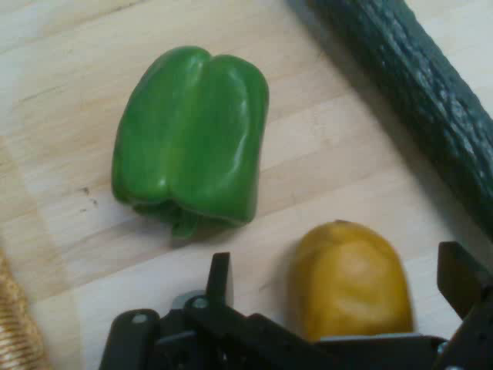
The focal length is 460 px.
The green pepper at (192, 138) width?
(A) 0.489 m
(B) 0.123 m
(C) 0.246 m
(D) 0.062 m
D
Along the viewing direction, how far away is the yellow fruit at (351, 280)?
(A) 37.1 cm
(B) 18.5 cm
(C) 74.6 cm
B
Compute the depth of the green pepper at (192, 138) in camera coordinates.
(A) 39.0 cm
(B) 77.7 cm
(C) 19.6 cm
C
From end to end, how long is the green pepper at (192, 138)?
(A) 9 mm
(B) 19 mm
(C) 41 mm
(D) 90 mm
D
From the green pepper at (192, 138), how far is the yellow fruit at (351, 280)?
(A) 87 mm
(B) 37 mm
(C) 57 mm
A
